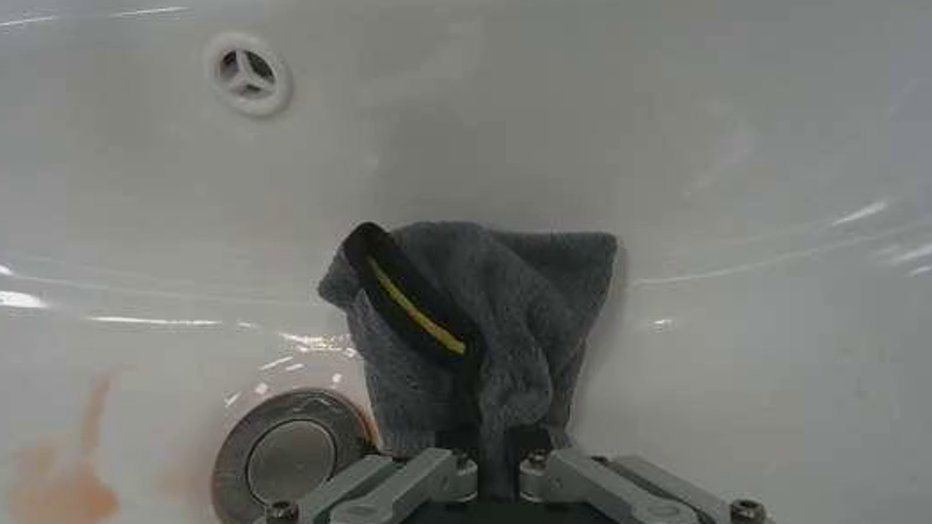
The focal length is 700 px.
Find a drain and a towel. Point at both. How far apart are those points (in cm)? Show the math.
Drain: pixel (247, 77), depth ≈ 22.2 cm
Towel: pixel (473, 317), depth ≈ 21.4 cm
Difference in the image plane ≈ 10.5 cm
Depth difference = 22.2 - 21.4 = 0.8 cm
Distance = √(difference in the image plane² + depth difference²) = √(10.5² + 0.8²) = 10.5 cm
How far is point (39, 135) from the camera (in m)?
0.254
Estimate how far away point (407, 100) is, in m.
0.218
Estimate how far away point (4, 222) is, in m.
0.290
